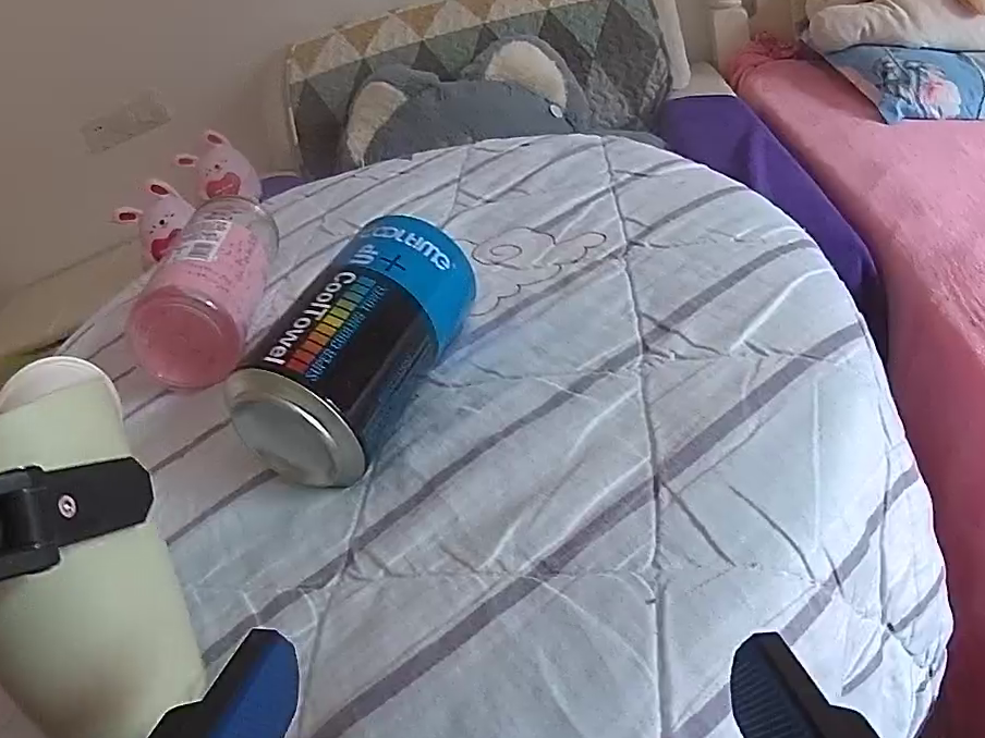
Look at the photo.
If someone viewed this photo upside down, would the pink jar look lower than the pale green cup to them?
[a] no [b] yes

[b] yes

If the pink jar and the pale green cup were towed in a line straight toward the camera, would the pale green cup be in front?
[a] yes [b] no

[a] yes

